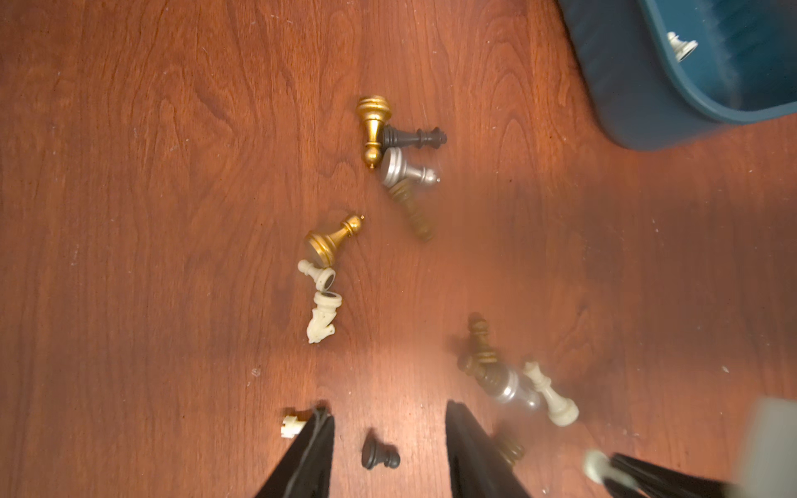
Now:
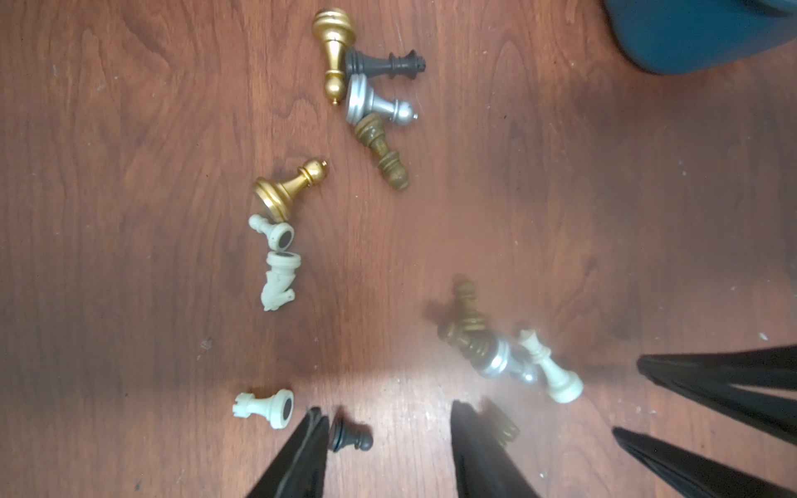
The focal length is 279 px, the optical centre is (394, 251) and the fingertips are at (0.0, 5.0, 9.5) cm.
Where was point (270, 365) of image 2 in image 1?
[311, 391]
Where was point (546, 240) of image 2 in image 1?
[545, 285]
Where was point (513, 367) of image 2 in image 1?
[520, 395]
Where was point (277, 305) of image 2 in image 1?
[320, 338]
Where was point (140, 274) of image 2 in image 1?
[200, 309]
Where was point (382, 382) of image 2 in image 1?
[408, 406]
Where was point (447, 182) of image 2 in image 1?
[463, 234]
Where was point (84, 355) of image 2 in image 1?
[147, 381]
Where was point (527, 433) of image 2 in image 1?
[531, 453]
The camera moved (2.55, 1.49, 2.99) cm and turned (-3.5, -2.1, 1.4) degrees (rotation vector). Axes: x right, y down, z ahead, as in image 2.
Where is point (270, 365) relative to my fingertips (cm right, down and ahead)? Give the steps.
Same point in image 1: (311, 391)
Lens distortion: small
With the camera's turn undone = (311, 391) rotated by (3.5, 2.1, -1.4) degrees = (327, 371)
Disparity in x = 327 - 270 = 57 px
Pixels from centre = 327 - 394 = -67 px
Depth = (focal length * move right - pixels from centre * move ahead) / disparity = (279 * 2.55 - (-67) * 2.99) / 57 = (711.45 - (-200.33)) / 57 = 911.78 / 57 = 16.0 cm
Right of the camera: about -7.1 cm
Down from the camera: about 6.1 cm
Offset = (right, down, depth) - fingertips = (-7.1, 6.1, 16.0) - (0.0, 5.0, 9.5) = (-7.1, 1.1, 6.5) cm
Between the fingers? no
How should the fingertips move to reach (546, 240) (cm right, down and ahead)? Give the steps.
Same point in image 1: (545, 285)
Lens distortion: small, but non-square pixels can throw off triangulation
Depth by eye: about 18.1 cm
Right of the camera = (x - centre x) * depth / focal length = (546 - 394) * 18.1 / 279 = 9.9 cm
Down from the camera = (y - centre y) * depth / focal length = (240 - 251) * 18.1 / 279 = -0.7 cm
Offset = (right, down, depth) - fingertips = (9.9, -0.7, 18.1) - (0.0, 5.0, 9.5) = (9.9, -5.7, 8.6) cm
Between the fingers? no
